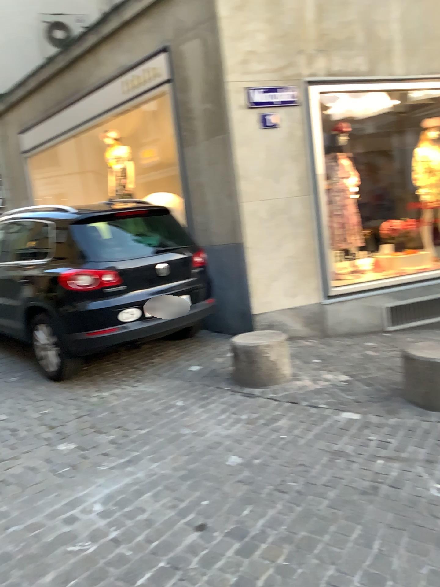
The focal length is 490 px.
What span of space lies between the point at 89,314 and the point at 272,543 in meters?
2.75

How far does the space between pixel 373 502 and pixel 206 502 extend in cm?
85

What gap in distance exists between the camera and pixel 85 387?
173 inches

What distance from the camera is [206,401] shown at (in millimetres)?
3902

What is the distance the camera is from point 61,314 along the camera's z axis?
4.43 meters

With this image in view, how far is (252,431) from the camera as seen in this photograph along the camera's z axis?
334 cm

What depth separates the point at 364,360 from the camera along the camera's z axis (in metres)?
4.67

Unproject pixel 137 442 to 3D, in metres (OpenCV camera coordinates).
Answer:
(-0.54, 1.03, 3.23)

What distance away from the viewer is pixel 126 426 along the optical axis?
138 inches

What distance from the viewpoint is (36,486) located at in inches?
108

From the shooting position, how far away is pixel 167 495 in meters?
2.61

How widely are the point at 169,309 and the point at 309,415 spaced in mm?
1752

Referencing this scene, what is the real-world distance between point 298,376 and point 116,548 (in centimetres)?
249

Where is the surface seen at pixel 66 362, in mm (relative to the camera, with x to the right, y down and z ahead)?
(-1453, 716, 4645)

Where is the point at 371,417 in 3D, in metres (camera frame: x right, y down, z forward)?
(1.08, 0.92, 3.44)

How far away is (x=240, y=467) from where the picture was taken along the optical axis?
2.86 metres

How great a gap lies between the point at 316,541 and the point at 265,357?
199 cm

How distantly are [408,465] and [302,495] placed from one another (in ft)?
2.28
